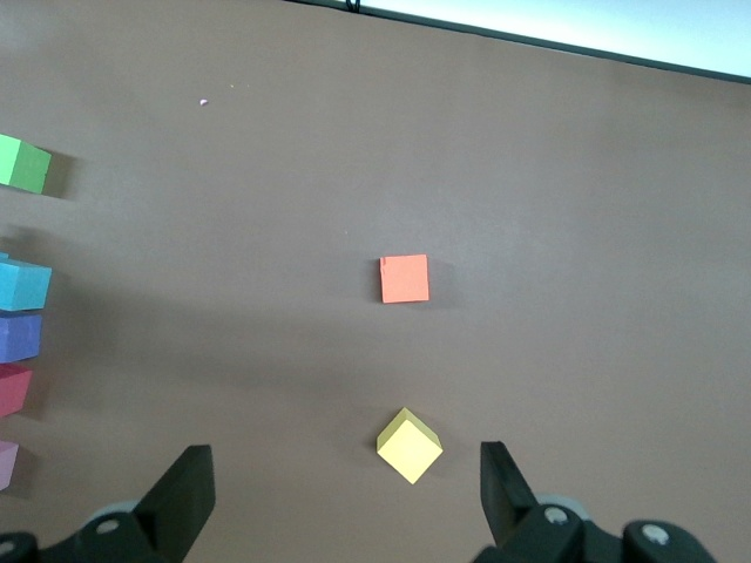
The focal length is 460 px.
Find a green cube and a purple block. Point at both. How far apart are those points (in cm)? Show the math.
Green cube: at (25, 163), depth ≈ 59.3 cm
Purple block: at (19, 327), depth ≈ 59.9 cm
Gap in the image plane ≈ 21.8 cm
Depth gap = 59.9 - 59.3 = 0.6 cm
Straight-line distance = √(gap in the image plane² + depth gap²) = √(21.8² + 0.6²) = 21.8 cm
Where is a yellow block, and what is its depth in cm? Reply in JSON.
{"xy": [407, 445], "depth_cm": 58.8}
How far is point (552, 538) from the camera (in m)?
0.096
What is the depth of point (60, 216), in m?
0.637
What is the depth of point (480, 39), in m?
0.638
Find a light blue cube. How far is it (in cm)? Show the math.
Pixel: (25, 282)
Edges: (25, 263), (25, 309)
Size in the image = 309 - 263 = 46 px
Physical size ≈ 6.2 cm
Distance from the camera = focal length × physical size / size in the image = 460 × 6.2 / 46 = 62.0 cm
